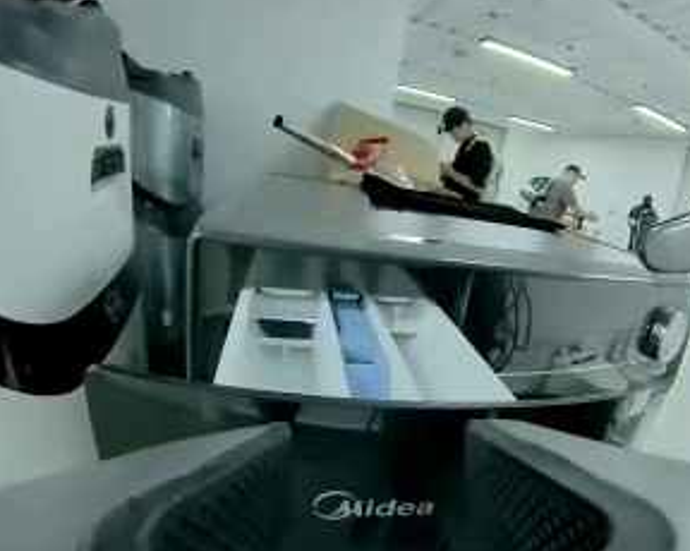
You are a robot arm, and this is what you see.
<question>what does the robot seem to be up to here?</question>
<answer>it seems to be opening or closing the detergent drawer of a washing machine.</answer>
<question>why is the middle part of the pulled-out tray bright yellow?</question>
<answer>it's not yellow, the middle part is blue.</answer>
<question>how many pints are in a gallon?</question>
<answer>8 pints</answer>
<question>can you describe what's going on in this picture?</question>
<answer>a gripper is up close to a washing machine whose detergent drawer is pulled out. some dark fabric, a metallic stick and a brown board or box are on top of the machine. a few people are standing in the bright white room behind it, and there's white and black equipment on the left.</answer>
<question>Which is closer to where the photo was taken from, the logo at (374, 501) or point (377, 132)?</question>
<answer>the logo at (374, 501)</answer>
